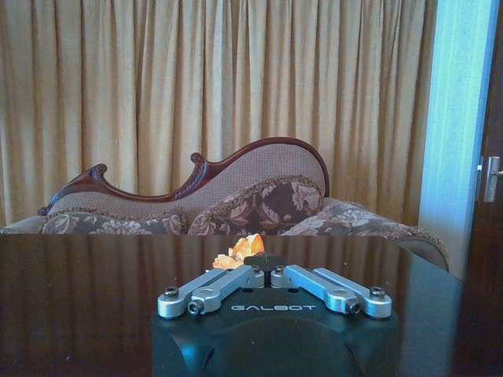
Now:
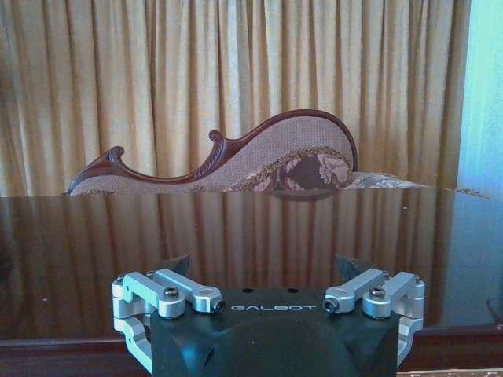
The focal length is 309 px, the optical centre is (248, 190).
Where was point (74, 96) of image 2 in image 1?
[58, 110]
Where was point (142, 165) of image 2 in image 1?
[124, 182]
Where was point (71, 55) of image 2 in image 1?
[57, 69]
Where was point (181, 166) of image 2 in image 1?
[162, 186]
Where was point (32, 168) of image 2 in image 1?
[11, 178]
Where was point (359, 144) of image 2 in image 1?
[332, 169]
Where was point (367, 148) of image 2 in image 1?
[340, 172]
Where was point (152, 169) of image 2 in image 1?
[133, 187]
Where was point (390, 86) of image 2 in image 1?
[363, 115]
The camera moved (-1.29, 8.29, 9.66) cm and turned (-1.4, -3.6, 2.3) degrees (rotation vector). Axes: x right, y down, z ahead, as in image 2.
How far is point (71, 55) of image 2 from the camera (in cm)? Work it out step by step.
Match in image 1: (57, 69)
Lens distortion: small
Corrected for the turn = (57, 69) rotated by (1.4, 3.6, -2.3) degrees = (77, 72)
Disparity in y = 72 - 55 = 17 px
Pixels from centre = 72 - 190 = -118 px
Depth = (focal length * move down - pixels from centre * move ahead) / disparity = (309 * 8.29 - (-118) * 9.66) / 17 = (2561.61 - (-1139.88)) / 17 = 3701.49 / 17 = 217.7 cm
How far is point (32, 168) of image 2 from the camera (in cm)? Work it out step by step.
Match in image 1: (11, 178)
Lens distortion: small
Corrected for the turn = (11, 178) rotated by (1.4, 3.6, -2.3) degrees = (40, 180)
Disparity in y = 180 - 168 = 12 px
Pixels from centre = 180 - 190 = -10 px
Depth = (focal length * move down - pixels from centre * move ahead) / disparity = (309 * 8.29 - (-10) * 9.66) / 12 = (2561.61 - (-96.6)) / 12 = 2658.21 / 12 = 221.5 cm
